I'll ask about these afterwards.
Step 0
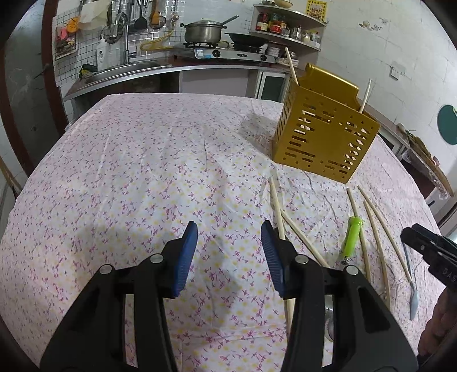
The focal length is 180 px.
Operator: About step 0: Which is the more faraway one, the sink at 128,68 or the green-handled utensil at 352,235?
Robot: The sink.
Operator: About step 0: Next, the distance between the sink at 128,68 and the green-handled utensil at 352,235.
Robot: About 48.1 in.
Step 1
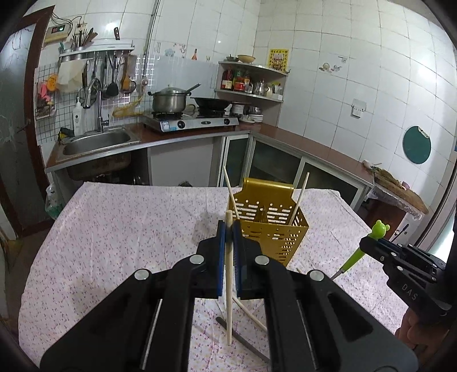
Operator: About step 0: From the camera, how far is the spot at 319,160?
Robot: About 10.2 in.
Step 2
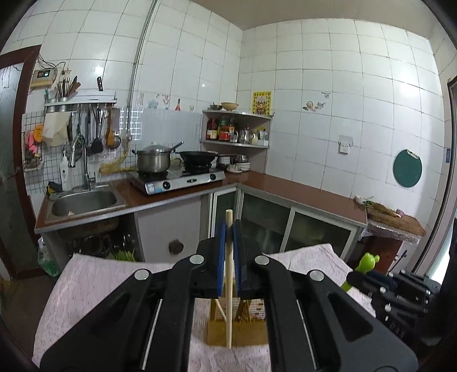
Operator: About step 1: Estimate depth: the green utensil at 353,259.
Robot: About 6.4 in.
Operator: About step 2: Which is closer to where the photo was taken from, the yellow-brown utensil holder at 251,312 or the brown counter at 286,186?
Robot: The yellow-brown utensil holder.
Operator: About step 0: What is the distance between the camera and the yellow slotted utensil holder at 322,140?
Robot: About 9.2 in.
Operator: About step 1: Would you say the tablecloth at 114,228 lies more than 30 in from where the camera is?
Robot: No.
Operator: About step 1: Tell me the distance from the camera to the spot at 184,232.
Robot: About 15.6 in.
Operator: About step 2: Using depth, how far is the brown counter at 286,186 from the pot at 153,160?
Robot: About 45.3 in.
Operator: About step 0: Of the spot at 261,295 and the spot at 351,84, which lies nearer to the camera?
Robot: The spot at 261,295.
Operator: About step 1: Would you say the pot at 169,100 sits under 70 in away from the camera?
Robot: Yes.
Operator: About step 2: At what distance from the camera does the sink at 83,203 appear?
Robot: About 30.9 in.
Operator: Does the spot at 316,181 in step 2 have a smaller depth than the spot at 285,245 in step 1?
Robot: No.
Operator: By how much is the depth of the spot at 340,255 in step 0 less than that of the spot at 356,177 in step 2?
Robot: 45.7 in.
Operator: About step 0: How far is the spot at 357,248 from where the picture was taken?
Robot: About 7.2 in.
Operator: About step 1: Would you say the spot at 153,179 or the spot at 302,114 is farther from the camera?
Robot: The spot at 302,114.
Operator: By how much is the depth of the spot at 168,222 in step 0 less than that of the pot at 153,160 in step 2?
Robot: 35.7 in.
